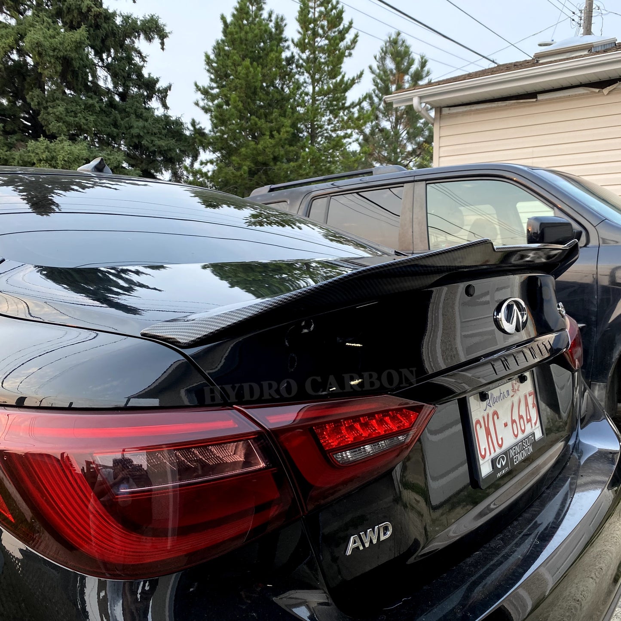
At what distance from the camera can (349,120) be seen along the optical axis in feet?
78.3

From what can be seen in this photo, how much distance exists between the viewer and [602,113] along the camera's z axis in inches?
316

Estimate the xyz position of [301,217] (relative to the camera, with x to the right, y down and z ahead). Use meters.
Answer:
(-0.04, -0.39, 2.30)

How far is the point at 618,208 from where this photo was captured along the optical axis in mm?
3602

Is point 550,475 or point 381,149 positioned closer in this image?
point 550,475

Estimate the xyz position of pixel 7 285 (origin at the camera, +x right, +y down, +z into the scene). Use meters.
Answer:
(-0.65, -0.05, 1.18)

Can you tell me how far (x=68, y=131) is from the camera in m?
21.7

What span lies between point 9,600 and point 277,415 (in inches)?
20.4

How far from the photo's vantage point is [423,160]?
3139 cm

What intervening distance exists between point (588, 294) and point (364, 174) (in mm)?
2416

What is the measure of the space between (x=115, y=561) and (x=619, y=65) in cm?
884

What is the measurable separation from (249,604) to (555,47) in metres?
10.4

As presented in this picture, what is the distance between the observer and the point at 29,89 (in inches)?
850

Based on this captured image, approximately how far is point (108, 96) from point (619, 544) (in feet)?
85.0

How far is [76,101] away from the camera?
71.8ft

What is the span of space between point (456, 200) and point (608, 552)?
2941 mm

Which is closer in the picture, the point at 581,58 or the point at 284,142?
the point at 581,58

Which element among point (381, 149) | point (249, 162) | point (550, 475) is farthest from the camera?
point (381, 149)

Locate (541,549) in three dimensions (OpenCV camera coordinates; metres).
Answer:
(0.51, 0.53, 1.21)

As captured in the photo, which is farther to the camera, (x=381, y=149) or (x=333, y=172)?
(x=381, y=149)

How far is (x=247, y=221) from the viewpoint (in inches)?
75.0

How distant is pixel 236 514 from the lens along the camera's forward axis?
856 mm

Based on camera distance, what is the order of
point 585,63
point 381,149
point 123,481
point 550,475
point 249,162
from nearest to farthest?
point 123,481
point 550,475
point 585,63
point 249,162
point 381,149
